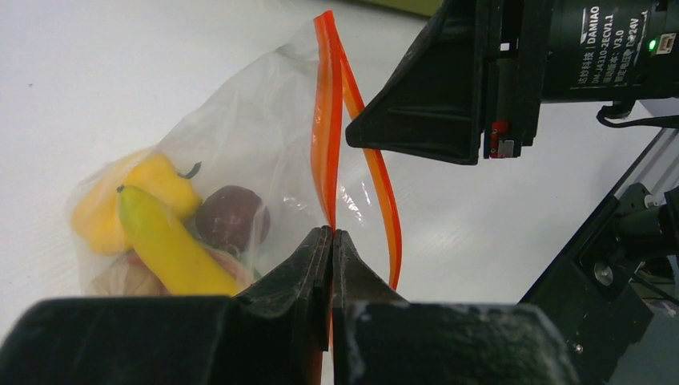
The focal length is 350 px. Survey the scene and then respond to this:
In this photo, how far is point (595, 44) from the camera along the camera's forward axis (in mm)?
140

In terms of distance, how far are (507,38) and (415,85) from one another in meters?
0.05

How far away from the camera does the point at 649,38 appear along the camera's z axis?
5.29 inches

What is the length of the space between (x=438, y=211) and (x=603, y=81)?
26.6 cm

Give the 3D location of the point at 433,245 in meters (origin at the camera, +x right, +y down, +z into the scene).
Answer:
(0.100, 0.054, 0.390)

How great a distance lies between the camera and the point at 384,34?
466 millimetres

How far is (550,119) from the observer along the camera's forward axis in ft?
1.67

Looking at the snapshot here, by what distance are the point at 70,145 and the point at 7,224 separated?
8.1 cm

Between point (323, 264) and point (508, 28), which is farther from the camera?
point (508, 28)

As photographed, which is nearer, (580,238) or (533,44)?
(533,44)

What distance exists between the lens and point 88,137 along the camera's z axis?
1.050ft

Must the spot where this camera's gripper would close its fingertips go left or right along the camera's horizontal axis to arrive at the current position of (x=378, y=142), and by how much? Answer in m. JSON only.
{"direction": "right", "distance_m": 0.025}

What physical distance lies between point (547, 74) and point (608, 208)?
1.447 feet

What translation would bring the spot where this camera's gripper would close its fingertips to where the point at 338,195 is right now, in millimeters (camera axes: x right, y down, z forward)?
(-2, -18, 224)

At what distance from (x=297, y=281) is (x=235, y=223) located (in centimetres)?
21.3

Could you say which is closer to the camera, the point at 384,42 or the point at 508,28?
the point at 508,28

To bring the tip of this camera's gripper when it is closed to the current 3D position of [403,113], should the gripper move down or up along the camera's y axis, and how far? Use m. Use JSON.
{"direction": "up", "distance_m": 0.062}

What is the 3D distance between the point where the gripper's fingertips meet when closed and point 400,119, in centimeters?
8.3

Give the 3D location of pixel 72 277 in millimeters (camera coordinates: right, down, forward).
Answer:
(-224, 66, 283)

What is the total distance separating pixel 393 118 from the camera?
195 millimetres

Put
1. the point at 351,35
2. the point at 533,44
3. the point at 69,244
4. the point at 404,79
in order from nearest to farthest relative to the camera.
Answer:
the point at 533,44
the point at 404,79
the point at 69,244
the point at 351,35

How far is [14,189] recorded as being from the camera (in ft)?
0.95

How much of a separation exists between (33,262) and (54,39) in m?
0.22

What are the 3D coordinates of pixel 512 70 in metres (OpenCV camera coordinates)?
(0.075, -0.056, 0.153)

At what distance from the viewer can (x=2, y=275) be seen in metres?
0.27

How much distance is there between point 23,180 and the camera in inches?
11.59

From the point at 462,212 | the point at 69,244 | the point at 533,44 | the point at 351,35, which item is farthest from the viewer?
the point at 351,35
